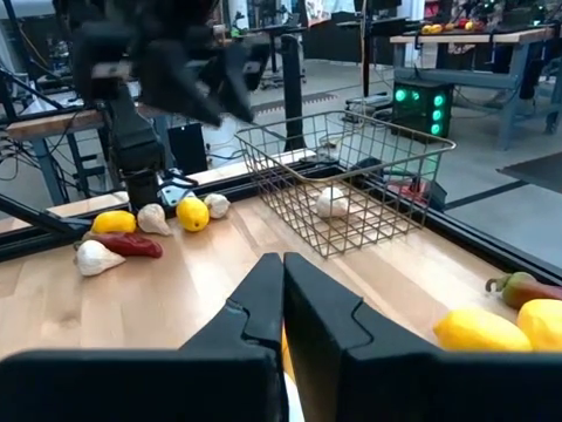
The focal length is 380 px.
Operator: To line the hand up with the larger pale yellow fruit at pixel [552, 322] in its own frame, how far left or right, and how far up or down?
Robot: 24.8 cm to the right, 14.2 cm down.
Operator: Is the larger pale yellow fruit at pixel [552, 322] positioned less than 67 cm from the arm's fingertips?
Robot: Yes.
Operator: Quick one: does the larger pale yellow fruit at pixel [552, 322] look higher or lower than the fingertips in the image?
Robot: Lower.
